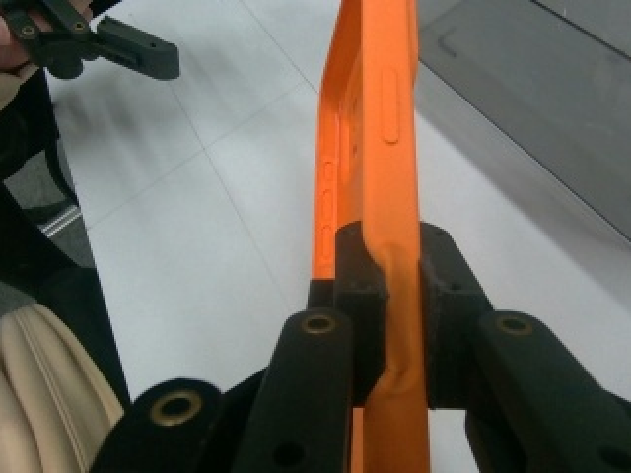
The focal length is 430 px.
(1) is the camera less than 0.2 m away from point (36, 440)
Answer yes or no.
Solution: no
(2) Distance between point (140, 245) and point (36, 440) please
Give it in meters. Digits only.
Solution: 0.148
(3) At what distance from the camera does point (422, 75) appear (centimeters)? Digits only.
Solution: 28.5
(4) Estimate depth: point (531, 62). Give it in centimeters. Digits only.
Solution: 25.8
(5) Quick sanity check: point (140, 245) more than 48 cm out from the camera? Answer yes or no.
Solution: no
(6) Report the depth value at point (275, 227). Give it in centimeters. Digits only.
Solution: 27.6
